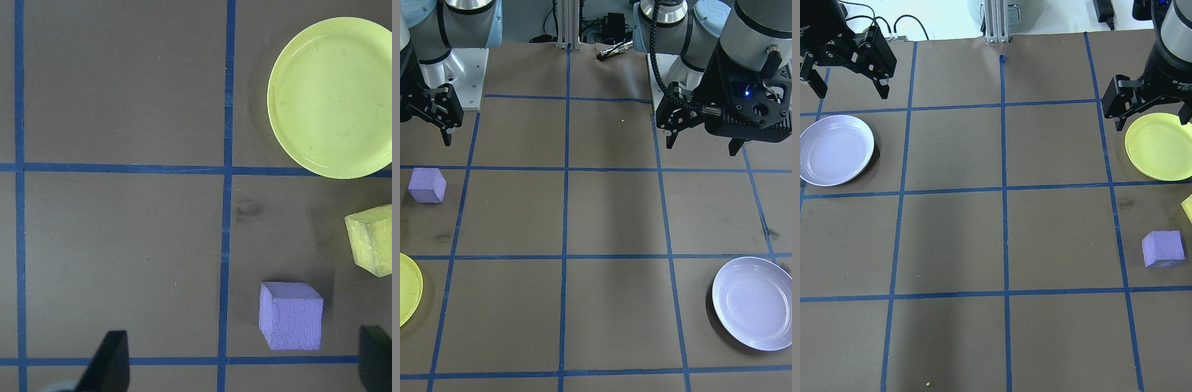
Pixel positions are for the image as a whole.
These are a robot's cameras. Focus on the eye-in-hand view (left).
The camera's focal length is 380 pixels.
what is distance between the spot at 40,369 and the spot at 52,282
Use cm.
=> 11.0 cm
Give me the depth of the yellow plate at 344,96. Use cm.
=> 44.2 cm
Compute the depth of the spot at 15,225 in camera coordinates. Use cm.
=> 45.4 cm
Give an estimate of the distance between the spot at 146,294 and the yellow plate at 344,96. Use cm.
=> 33.7 cm
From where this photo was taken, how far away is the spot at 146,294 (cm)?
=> 46.4 cm
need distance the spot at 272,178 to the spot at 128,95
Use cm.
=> 19.7 cm
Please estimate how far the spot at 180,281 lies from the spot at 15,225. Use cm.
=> 20.6 cm
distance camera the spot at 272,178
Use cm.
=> 45.3 cm
